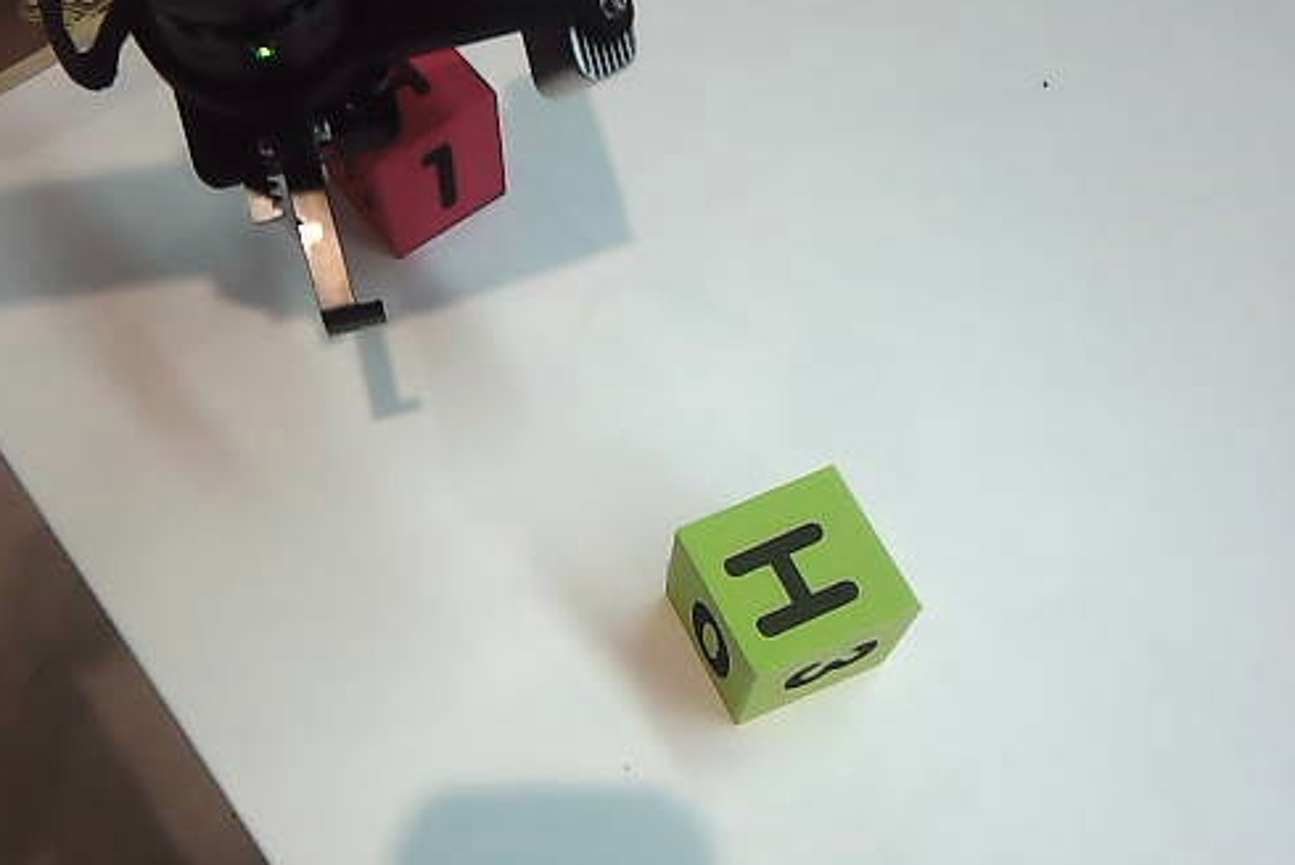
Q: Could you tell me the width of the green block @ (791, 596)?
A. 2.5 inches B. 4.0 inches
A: A
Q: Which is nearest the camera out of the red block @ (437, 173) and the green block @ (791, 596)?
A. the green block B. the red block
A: A
